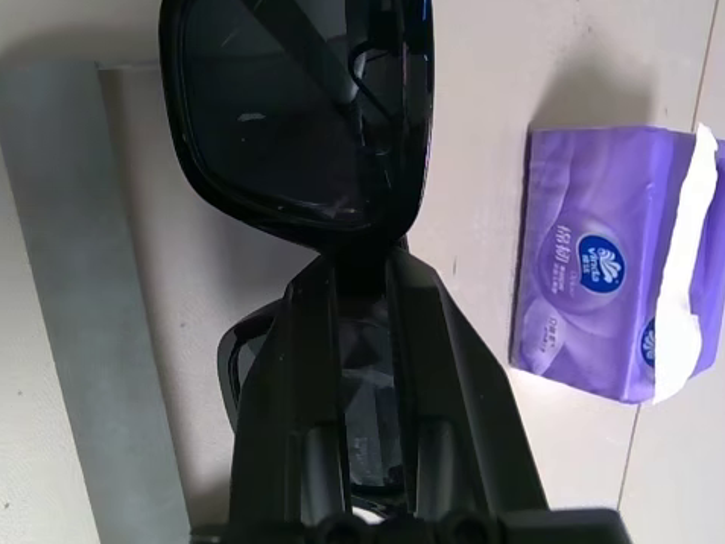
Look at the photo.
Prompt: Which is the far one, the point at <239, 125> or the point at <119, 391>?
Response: The point at <119, 391>

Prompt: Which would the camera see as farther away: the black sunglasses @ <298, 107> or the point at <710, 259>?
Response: The point at <710, 259>

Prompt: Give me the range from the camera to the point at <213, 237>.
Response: 0.192 m

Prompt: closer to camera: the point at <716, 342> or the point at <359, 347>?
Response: The point at <359, 347>

